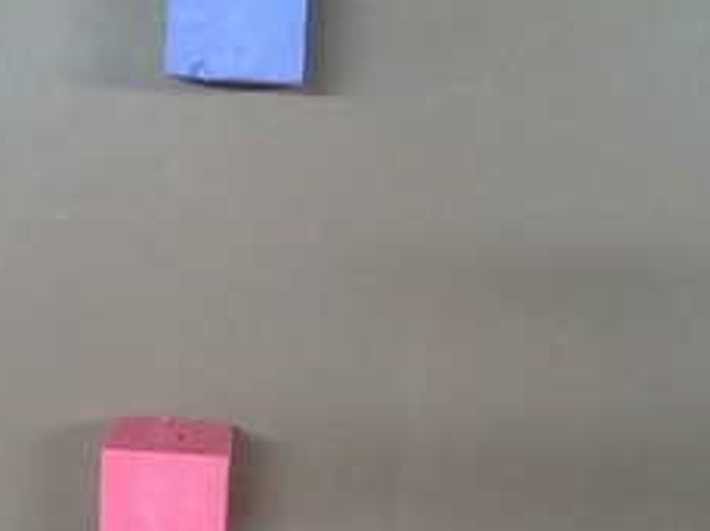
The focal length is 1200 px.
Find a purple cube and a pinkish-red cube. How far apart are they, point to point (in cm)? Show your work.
Purple cube: pixel (239, 10), depth ≈ 51.9 cm
Pinkish-red cube: pixel (168, 495), depth ≈ 56.8 cm
Gap across the image ≈ 21.7 cm
Depth gap = 56.8 − 51.9 = 4.9 cm
Total distance = √(gap across the image² + depth gap²) = √(21.7² + 4.9²) = 22.2 cm
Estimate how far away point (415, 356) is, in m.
0.61
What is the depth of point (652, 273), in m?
0.60
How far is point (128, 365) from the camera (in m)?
0.61
